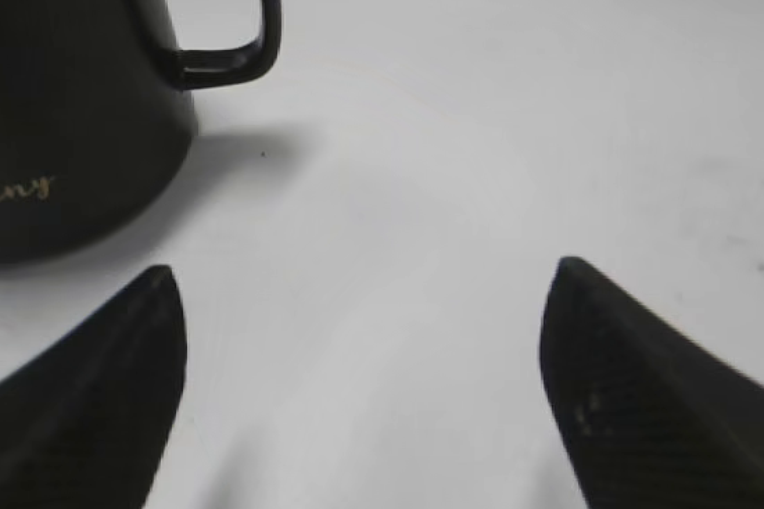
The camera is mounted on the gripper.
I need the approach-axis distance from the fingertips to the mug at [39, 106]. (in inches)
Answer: 1.8 inches
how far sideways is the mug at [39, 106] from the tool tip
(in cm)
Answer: 7.1 centimeters left
